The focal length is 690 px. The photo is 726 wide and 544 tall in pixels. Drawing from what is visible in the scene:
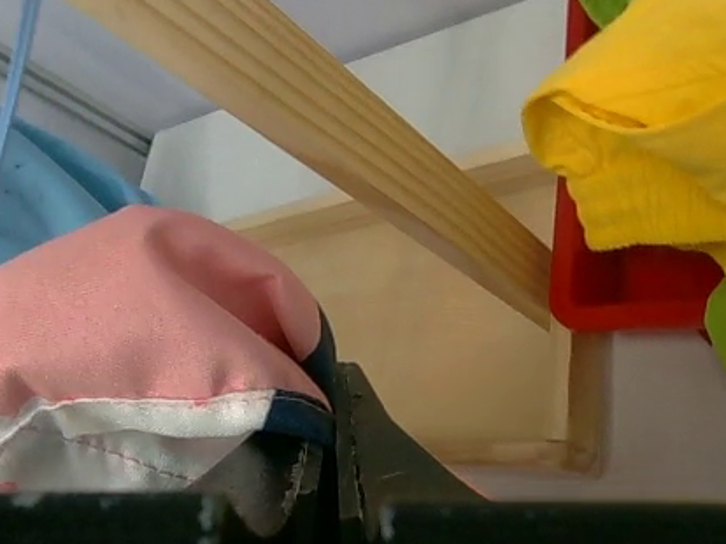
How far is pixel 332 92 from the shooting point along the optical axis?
0.949 ft

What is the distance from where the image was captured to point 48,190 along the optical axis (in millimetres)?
703

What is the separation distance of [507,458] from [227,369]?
379mm

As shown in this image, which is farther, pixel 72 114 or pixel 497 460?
pixel 72 114

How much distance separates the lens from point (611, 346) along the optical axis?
44.9 centimetres

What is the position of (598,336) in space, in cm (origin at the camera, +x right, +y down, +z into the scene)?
(14.8, 4.1, 45.1)

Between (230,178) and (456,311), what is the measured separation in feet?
1.358

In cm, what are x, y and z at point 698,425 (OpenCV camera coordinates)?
(19.4, 9.0, 41.0)

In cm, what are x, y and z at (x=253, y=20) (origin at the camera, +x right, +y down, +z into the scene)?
(-4.1, -9.2, 26.0)

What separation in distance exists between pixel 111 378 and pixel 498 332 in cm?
43.3

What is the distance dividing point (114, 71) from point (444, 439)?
0.591 metres

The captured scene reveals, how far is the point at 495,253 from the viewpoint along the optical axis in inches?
14.79

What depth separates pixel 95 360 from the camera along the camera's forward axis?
108mm

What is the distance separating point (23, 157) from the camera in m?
0.701

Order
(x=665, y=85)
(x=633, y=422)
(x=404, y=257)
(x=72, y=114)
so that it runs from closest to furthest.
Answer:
(x=665, y=85) → (x=633, y=422) → (x=404, y=257) → (x=72, y=114)

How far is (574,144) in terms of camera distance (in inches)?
13.44

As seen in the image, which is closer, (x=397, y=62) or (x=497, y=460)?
(x=497, y=460)

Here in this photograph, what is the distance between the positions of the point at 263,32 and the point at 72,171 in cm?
57.7

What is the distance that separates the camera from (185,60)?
0.238m

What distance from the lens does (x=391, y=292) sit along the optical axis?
599mm

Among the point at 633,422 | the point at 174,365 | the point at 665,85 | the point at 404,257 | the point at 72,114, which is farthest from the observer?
the point at 72,114

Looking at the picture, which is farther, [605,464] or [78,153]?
[78,153]

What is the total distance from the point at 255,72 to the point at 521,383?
12.42 inches
